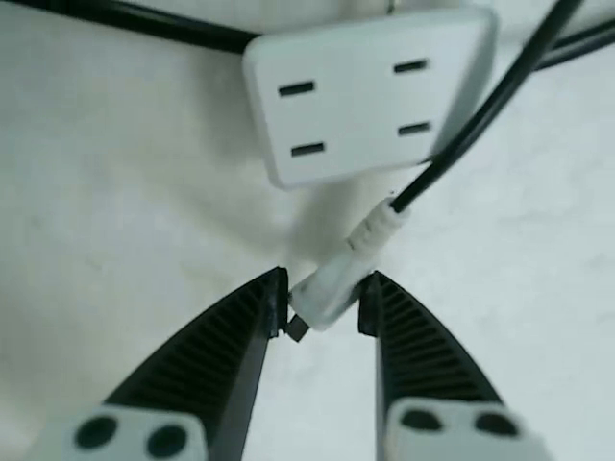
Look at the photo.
- the outlet block at column 370, row 91_width: 3.1 cm
- viewer distance to the outlet block at column 370, row 91: 8.8 cm
- the white plug at column 338, row 277 distance from viewpoint: 12.1 cm
- the white plug at column 338, row 277 / the outlet block at column 370, row 91 distance: 5.3 cm
- the outlet block at column 370, row 91 measured length: 4.9 cm
